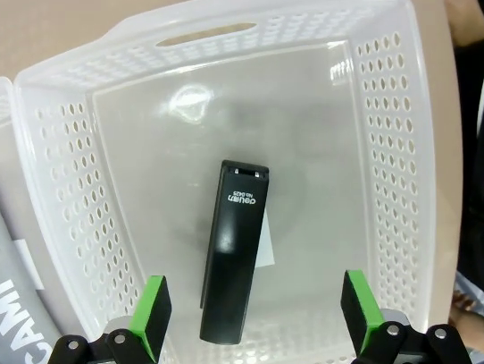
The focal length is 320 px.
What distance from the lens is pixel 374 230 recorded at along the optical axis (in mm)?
234

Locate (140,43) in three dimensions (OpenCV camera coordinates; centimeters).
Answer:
(-5.0, -6.9, 14.6)

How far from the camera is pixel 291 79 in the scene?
212mm

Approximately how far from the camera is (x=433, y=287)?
0.844 feet

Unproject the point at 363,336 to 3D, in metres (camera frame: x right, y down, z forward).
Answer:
(0.042, 0.054, 0.099)

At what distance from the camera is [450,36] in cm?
20.7

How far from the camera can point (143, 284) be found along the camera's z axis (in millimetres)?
248

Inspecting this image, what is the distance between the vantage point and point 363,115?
212mm

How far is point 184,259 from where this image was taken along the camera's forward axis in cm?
24.2

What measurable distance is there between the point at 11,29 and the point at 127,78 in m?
0.126

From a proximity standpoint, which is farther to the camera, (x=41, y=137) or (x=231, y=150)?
(x=231, y=150)

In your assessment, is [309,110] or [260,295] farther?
[260,295]

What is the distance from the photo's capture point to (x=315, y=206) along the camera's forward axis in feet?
0.767

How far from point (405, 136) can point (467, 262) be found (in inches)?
9.89

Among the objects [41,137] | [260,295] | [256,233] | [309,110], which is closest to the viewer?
[41,137]

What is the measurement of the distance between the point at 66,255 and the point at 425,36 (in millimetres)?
291

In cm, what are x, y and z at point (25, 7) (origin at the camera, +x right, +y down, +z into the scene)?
(-17.7, -14.2, 19.4)

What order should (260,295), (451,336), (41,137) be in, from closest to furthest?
1. (451,336)
2. (41,137)
3. (260,295)

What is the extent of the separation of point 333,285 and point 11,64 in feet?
1.055

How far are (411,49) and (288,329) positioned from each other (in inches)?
9.16

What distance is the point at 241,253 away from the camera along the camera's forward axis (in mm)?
195

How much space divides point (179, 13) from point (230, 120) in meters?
0.094
